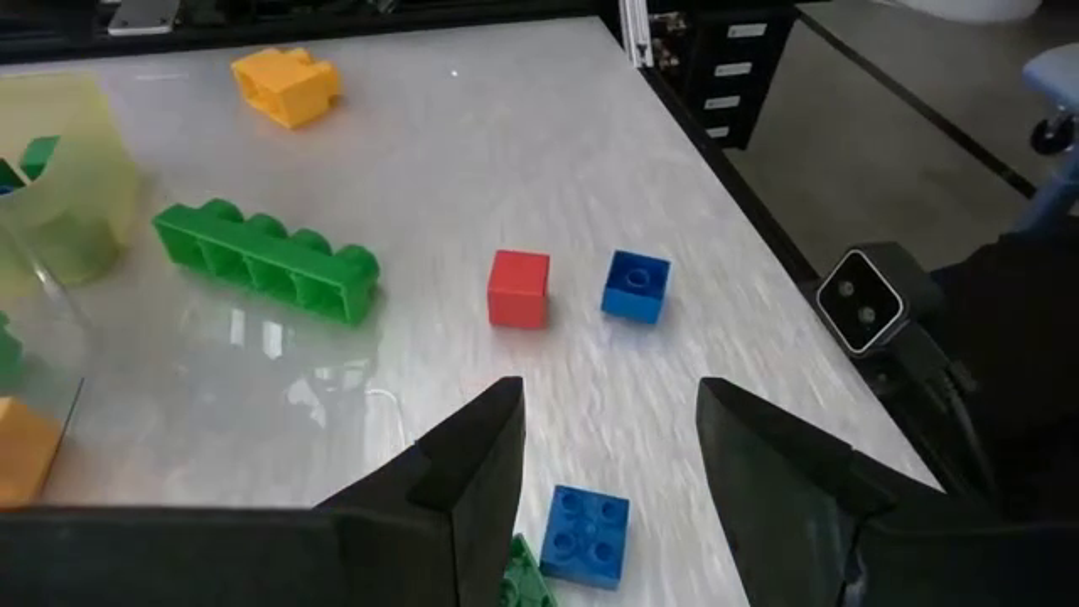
* **the small blue block near (x=582, y=555) z distance from camera:** 0.213 m
* **breadth of the orange block near (x=290, y=83):** 0.075 m
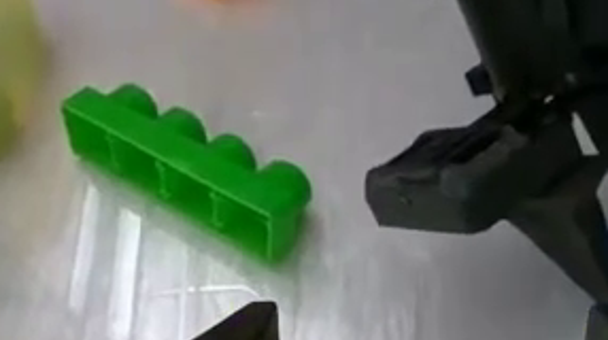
* **the small green block near (x=247, y=200) z distance from camera:** 0.290 m
* **breadth of the small green block near (x=247, y=200):** 0.042 m
